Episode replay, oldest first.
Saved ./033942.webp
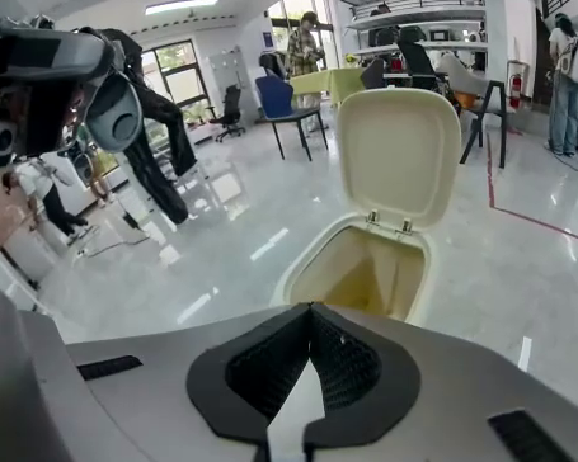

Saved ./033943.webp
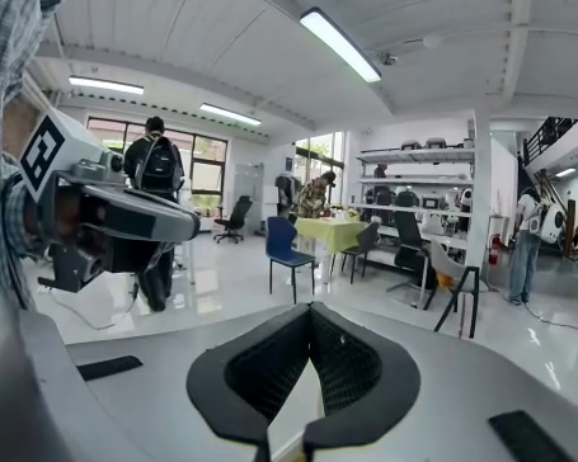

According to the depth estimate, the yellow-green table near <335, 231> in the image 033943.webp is 2.13 m from the camera.
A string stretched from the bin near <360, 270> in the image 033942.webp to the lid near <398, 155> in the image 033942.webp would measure 0.32 m.
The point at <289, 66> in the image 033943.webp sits 2.06 m from the camera.
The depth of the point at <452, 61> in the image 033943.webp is 1.26 m.
